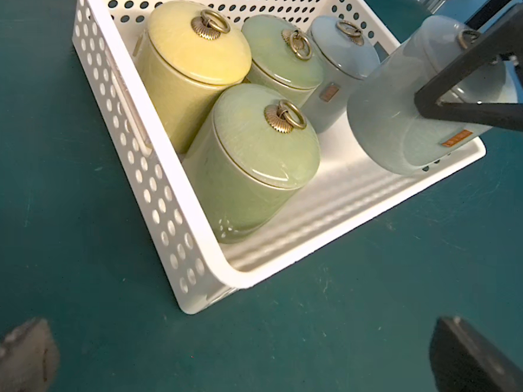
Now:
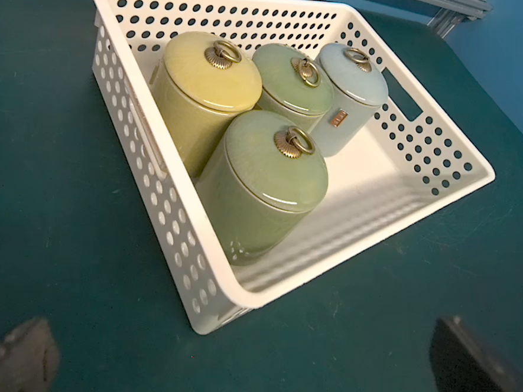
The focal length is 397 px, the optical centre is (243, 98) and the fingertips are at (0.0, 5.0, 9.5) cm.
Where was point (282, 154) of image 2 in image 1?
[273, 129]
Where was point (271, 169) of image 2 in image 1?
[261, 145]
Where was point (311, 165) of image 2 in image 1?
[302, 140]
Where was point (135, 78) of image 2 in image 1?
[117, 49]
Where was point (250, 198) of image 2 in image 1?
[240, 175]
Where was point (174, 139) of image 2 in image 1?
[159, 113]
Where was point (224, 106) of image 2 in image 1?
[212, 79]
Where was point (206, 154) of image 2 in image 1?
[193, 130]
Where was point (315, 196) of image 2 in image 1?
[307, 172]
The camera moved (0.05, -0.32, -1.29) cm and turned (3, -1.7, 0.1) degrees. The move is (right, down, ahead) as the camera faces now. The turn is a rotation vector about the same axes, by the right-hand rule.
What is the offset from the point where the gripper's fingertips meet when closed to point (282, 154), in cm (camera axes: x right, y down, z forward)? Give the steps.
In image 1: (273, 129)
Lens distortion: small
With the camera's turn undone = (273, 129) rotated by (-3, 1.7, -0.1) degrees = (285, 150)
Shift in y = 150 - 154 = -4 px, too small to triangulate
Estimated depth: about 25.4 cm
Right of the camera: about 2.5 cm
Down from the camera: about 3.4 cm
Offset = (right, down, depth) - fingertips = (2.5, 3.4, 25.4) - (0.0, 5.0, 9.5) = (2.5, -1.6, 15.9) cm
Between the fingers? no
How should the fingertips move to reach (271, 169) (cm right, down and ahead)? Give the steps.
In image 1: (261, 145)
Lens distortion: small
With the camera's turn undone = (261, 145) rotated by (-3, 1.7, -0.1) degrees = (273, 166)
Shift in y = 166 - 169 = -3 px, too small to triangulate
Estimated depth: about 24.7 cm
Right of the camera: about 1.8 cm
Down from the camera: about 4.1 cm
Offset = (right, down, depth) - fingertips = (1.8, 4.1, 24.7) - (0.0, 5.0, 9.5) = (1.8, -0.9, 15.2) cm
Between the fingers? no
